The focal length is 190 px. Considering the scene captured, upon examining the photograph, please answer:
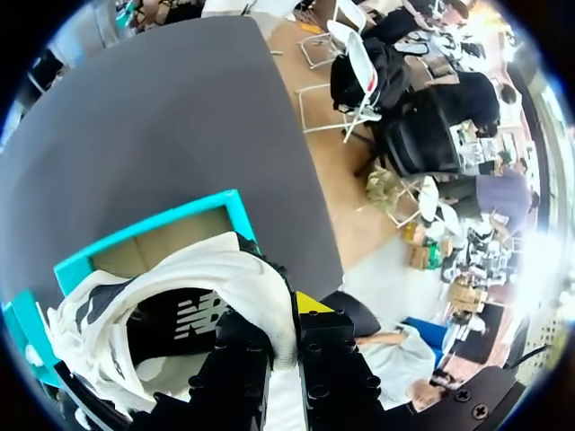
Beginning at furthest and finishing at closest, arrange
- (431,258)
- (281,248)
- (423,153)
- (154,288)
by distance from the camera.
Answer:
(431,258), (423,153), (281,248), (154,288)

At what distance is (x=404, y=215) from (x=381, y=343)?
1.431m

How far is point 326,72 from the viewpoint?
1.375 meters

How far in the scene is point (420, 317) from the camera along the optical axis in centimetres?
227.8

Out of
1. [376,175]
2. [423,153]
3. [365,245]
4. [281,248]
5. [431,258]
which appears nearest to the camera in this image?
[281,248]

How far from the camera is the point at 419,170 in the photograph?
1071 mm

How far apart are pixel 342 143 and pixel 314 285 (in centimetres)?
131.3

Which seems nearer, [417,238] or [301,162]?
[301,162]

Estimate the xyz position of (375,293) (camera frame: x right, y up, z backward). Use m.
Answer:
(0.915, -0.740, -1.674)

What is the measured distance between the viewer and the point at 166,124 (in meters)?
0.317

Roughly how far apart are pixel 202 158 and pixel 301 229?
0.278m

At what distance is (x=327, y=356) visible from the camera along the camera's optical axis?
0.063 meters

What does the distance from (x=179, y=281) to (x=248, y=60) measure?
56.0 cm

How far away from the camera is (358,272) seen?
154.5 cm

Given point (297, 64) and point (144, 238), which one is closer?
point (144, 238)

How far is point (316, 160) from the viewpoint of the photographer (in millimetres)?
1337

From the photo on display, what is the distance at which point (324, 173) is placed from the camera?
136.9 centimetres

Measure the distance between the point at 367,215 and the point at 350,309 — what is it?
37.19 inches

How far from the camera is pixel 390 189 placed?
1.487 m

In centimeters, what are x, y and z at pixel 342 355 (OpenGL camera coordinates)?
(2.4, -5.7, -6.2)

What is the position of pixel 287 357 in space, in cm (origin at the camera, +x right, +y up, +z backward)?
(0.1, -6.8, -7.6)

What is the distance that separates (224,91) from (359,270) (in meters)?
1.625

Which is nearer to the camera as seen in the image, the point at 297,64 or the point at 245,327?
the point at 245,327
